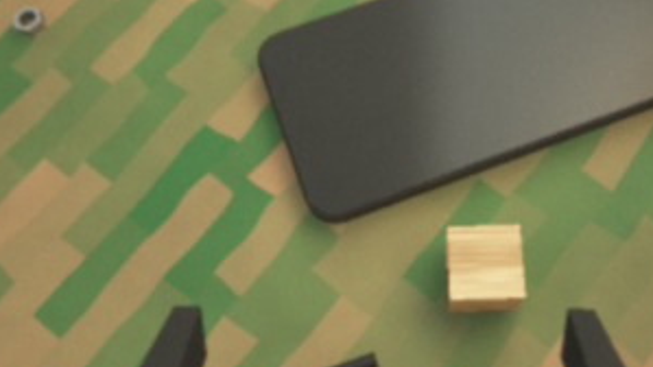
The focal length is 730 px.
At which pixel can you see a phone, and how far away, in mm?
(485, 66), 251 mm

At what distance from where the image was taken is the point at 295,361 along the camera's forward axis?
0.772 feet

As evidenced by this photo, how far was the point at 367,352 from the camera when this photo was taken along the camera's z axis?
233mm

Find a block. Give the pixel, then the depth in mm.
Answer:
[485, 267], 215 mm

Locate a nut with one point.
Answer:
[25,18]

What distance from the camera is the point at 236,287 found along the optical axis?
24.6 cm

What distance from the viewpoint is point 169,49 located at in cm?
28.0

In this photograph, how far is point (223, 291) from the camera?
24.6cm
